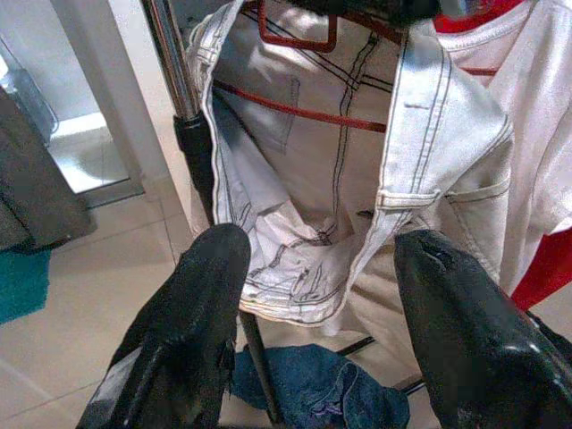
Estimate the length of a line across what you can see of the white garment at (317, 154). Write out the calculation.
Physical size ≈ 23.7 cm
Endpoints: (215, 172), (509, 123)
Size in the image = √((509 − 215)² + (172 − 123)²) = 298 px
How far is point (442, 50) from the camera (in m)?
0.24
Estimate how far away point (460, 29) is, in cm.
36.5
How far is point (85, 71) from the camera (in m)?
1.03
